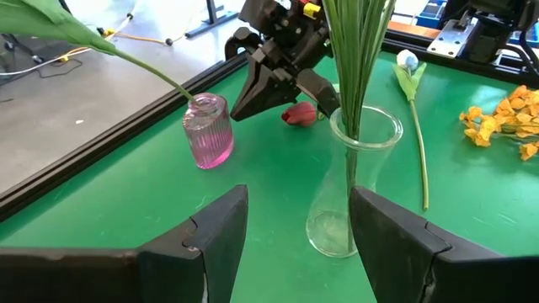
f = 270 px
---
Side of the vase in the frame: right.
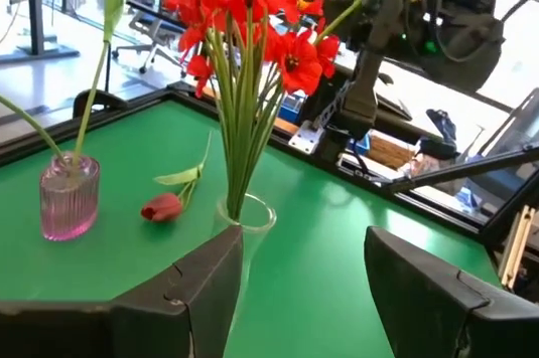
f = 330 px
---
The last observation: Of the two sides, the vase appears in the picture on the left.
